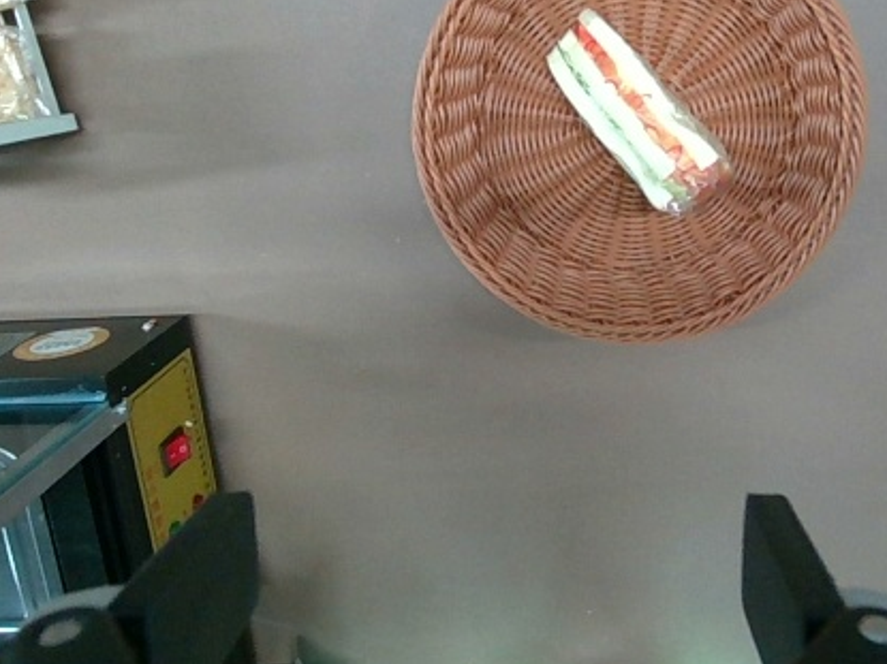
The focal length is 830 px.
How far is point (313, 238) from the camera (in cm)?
62.4
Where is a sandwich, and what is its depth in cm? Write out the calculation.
Position in the image: (637, 114)
Endpoints: (599, 140), (663, 87)
Size in pixels = sqrt((663 - 599)**2 + (140 - 87)**2) = 83 px
True size ~ 4.9 cm
Depth = focal length * true size / size in pixels = 830 * 4.9 / 83 = 49.0 cm
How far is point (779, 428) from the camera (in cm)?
64.8
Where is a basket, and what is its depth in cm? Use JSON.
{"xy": [499, 210], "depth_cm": 59.5}
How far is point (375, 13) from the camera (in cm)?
57.9
